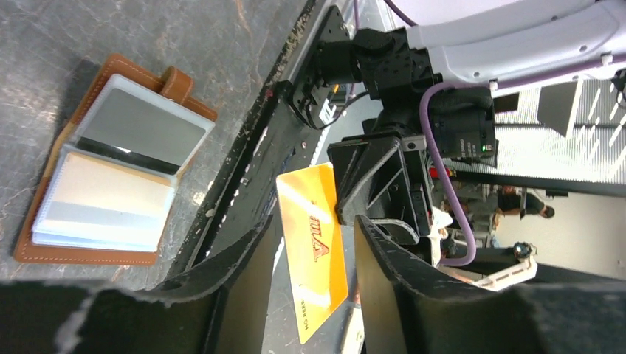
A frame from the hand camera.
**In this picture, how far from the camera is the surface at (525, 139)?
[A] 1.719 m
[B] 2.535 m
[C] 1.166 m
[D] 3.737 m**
[D]

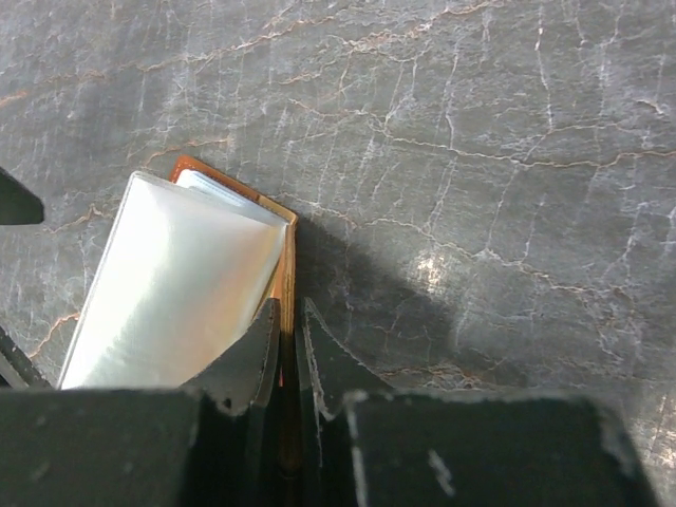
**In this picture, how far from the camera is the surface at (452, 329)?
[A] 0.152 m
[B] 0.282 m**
[A]

